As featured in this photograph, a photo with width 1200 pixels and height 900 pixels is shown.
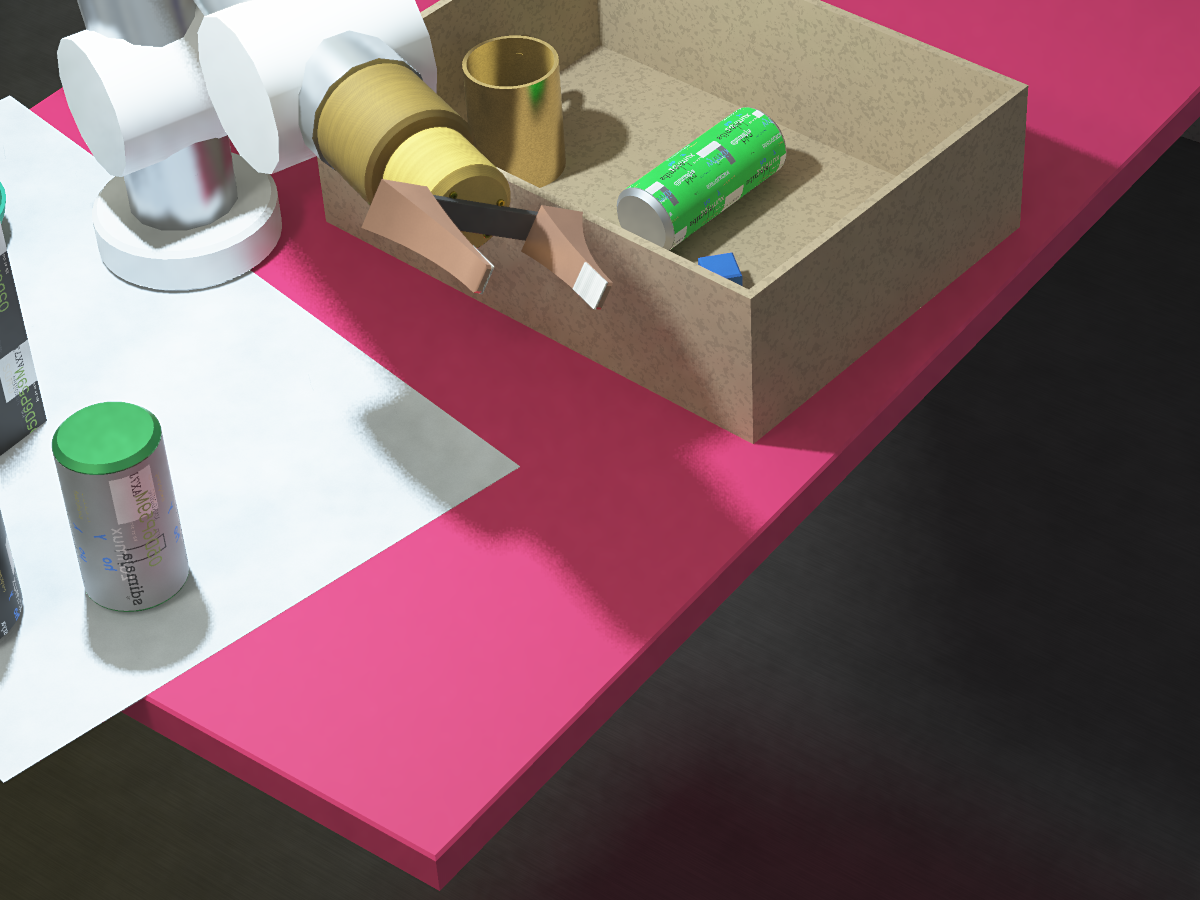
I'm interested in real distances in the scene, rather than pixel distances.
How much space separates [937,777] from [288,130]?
106.7 cm

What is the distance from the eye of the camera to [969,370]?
2.902 metres

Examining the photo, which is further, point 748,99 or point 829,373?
point 748,99

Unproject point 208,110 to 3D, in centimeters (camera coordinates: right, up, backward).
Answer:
(-26.7, 23.2, -191.4)

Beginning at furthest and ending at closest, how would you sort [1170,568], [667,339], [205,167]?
1. [1170,568]
2. [205,167]
3. [667,339]

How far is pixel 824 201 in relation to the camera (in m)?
2.022

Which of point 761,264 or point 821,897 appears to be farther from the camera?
point 821,897

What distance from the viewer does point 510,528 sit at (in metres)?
1.779

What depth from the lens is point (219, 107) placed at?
172.5cm

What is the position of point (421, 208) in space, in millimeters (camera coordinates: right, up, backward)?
(-97, 131, -1522)

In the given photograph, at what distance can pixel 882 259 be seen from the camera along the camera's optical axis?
1.858 m

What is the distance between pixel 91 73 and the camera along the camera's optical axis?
1888 mm

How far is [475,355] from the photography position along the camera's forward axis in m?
1.913

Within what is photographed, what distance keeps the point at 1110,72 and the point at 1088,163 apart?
0.122 m

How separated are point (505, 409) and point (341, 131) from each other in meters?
0.306

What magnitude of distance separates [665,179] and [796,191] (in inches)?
4.73

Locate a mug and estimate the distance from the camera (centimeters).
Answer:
[517,106], 200.1 centimeters

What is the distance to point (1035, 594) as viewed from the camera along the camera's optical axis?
2648 millimetres
